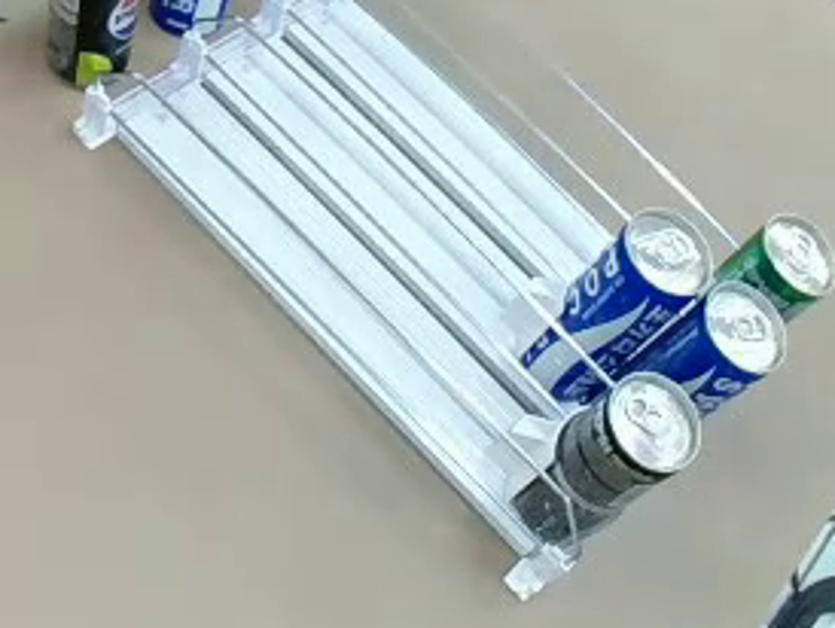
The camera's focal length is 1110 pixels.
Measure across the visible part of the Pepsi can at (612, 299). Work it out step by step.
Real size ≈ 4.7 cm
Endpoints: (586, 275), (650, 336)
Size in pixels = sqrt((650 - 586)^2 + (336 - 275)^2) = 88 px
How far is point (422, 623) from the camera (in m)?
0.57
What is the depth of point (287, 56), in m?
0.70
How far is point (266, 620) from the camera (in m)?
0.55
